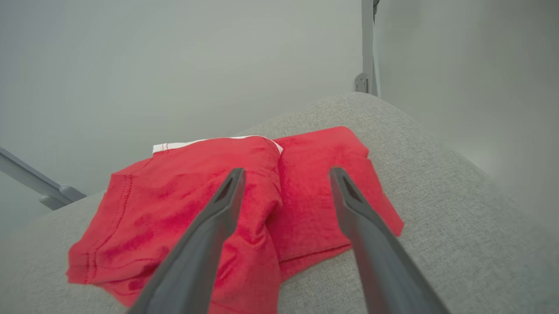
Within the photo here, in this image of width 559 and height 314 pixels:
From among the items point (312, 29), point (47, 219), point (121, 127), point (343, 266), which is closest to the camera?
point (343, 266)

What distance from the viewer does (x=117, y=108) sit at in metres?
0.512

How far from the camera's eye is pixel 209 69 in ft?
1.538

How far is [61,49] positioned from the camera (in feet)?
1.345

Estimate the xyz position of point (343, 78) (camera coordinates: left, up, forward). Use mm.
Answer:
(-153, 185, 511)

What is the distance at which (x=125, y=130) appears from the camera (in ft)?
1.825

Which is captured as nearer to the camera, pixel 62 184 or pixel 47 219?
pixel 47 219

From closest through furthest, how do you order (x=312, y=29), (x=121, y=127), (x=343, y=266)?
(x=343, y=266), (x=312, y=29), (x=121, y=127)

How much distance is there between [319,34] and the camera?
437mm

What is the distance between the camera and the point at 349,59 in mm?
479

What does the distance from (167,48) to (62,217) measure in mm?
349

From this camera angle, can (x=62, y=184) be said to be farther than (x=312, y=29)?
Yes

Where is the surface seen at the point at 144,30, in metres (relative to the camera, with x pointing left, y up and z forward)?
(0.260, 0.244, 0.406)

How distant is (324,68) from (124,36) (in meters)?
0.416

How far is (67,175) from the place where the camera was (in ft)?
2.061

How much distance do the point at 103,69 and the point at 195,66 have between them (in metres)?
0.196

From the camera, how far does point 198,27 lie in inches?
16.22

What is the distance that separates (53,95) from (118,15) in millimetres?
267

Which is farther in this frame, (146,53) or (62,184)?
(62,184)

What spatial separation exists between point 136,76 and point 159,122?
122 mm

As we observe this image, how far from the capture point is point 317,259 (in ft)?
0.555

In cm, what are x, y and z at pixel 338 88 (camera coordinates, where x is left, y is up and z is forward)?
(-14.6, 16.7, 53.1)

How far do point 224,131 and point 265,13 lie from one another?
0.987 feet
